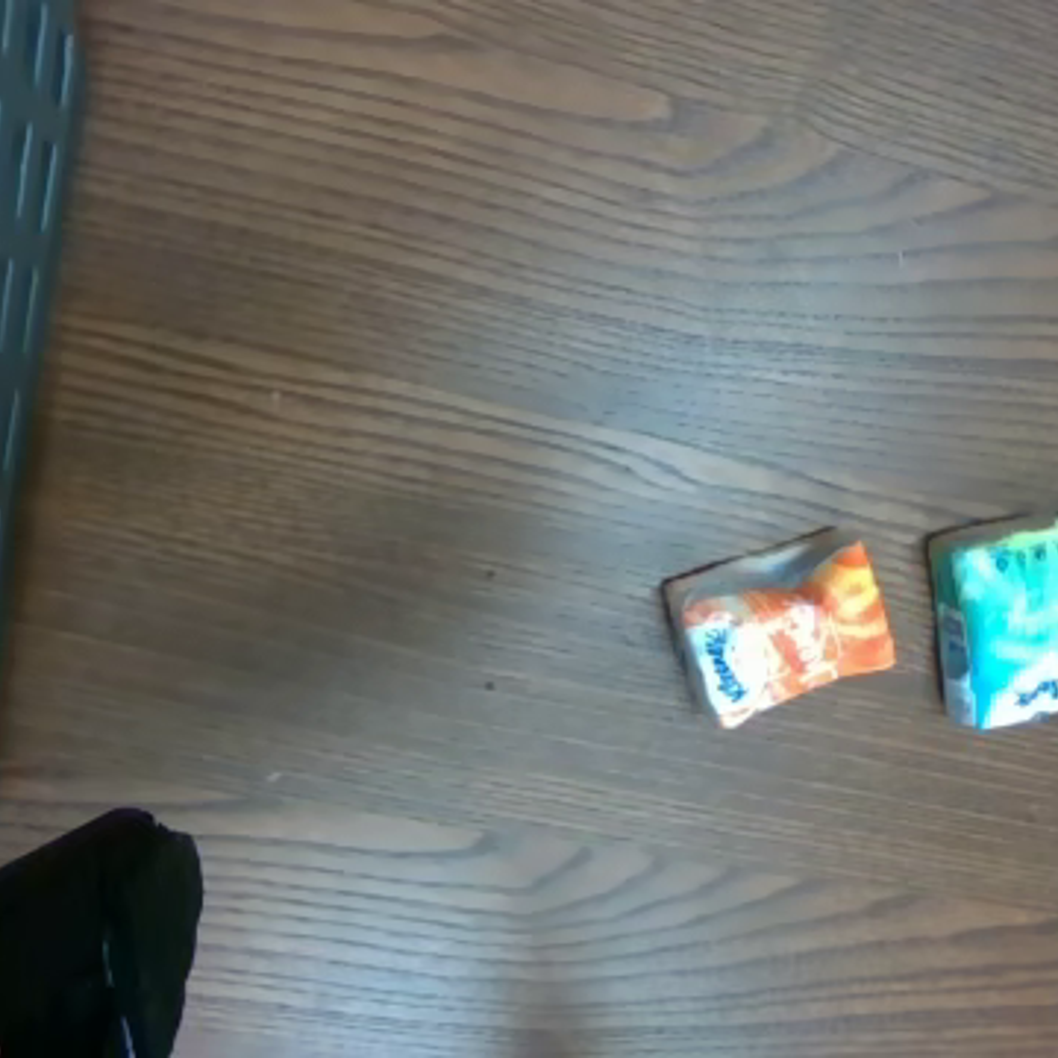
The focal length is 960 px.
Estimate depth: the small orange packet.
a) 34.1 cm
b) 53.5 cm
a
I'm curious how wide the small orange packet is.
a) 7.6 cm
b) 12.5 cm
a
